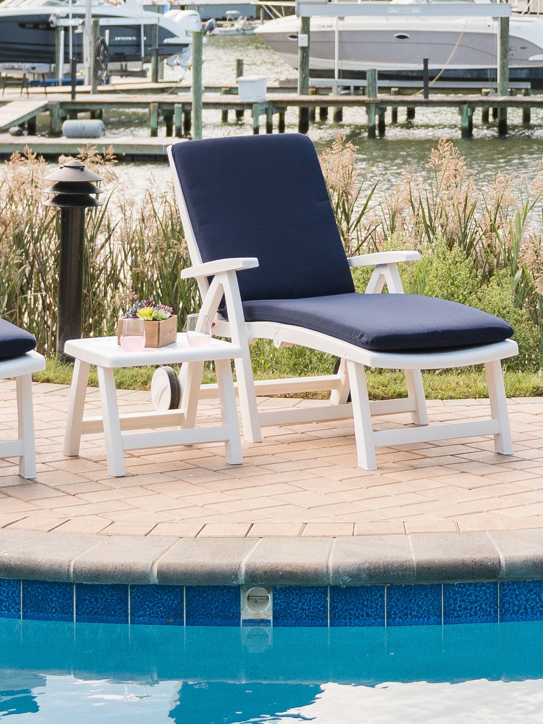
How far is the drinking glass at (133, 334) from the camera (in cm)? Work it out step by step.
Edge pixels: (131, 317), (131, 351)
Actual span ≈ 11.4 cm
Apparent span = 351 - 317 = 34 px
Focal length ≈ 2550 px
Depth = focal length · actual span / apparent span = 2550 · 11.4 / 34 = 855.0 cm
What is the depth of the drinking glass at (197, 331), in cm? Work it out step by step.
Edge pixels: (198, 313), (198, 346)
Actual span ≈ 11.8 cm
Apparent span = 346 - 313 = 33 px
Depth = focal length · actual span / apparent span = 2550 · 11.8 / 33 = 911.8 cm
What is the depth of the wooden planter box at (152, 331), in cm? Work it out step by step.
Edge pixels: (117, 335), (177, 330)
Actual span ≈ 20.0 cm
Apparent span = √((177 - 117)² + (335 - 330)²) = 60 px
Depth = focal length · actual span / apparent span = 2550 · 20.0 / 60 = 850.0 cm
